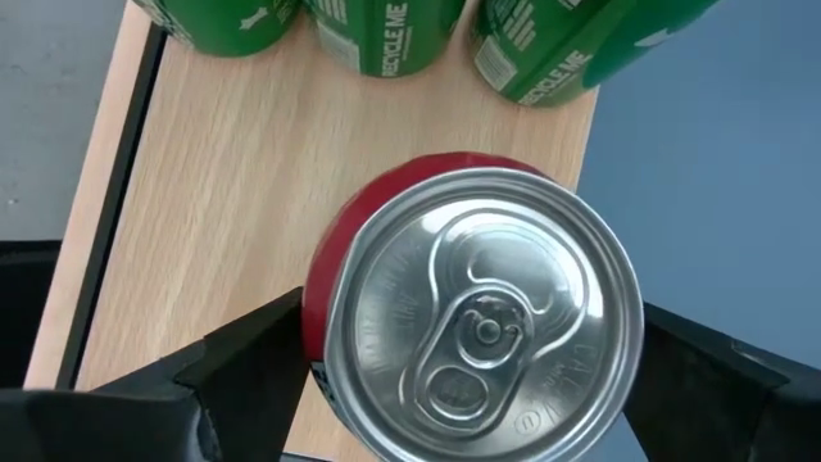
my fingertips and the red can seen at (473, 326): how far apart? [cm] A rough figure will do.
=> approx 3 cm
